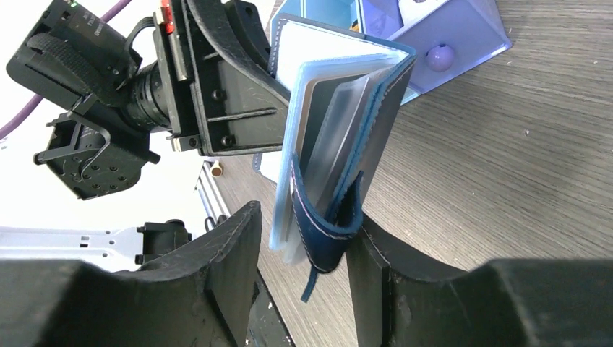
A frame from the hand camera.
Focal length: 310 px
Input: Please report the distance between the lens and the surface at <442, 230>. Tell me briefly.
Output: I'd estimate 239 millimeters.
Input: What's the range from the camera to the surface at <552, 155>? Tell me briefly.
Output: 190 millimeters from the camera.
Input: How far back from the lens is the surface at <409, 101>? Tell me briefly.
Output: I'd say 286 millimeters.
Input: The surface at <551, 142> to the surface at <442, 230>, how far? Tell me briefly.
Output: That's roughly 92 millimeters.
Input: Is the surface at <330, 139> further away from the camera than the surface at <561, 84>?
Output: No.
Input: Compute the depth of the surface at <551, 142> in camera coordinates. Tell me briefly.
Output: Depth: 191 millimeters.
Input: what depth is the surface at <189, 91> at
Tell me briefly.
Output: Depth: 206 millimeters.
